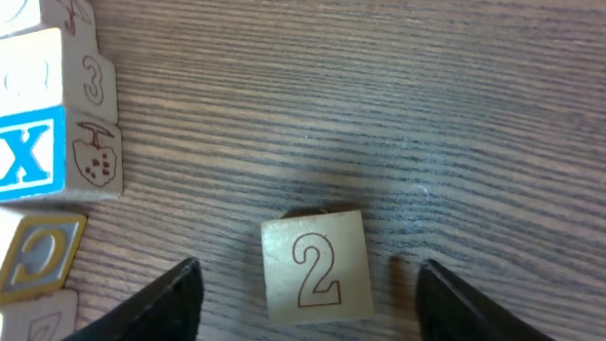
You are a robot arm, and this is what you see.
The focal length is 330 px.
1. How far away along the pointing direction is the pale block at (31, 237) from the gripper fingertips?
2.0 centimetres or so.
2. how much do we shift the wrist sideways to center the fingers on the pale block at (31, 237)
Probably 9.6 centimetres left.
